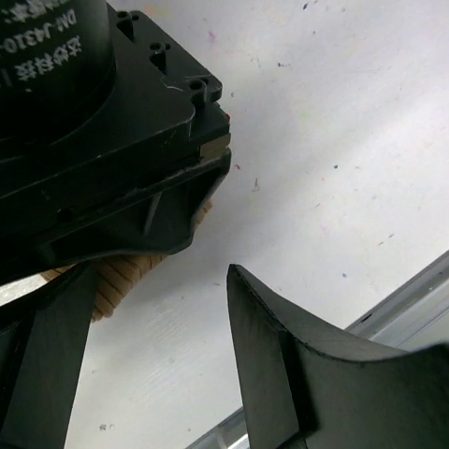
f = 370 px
Input: Can you tell me the distance from the gripper's fingers to the tan-brown sock (millimetres)? Return JSON.
Output: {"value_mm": 21}
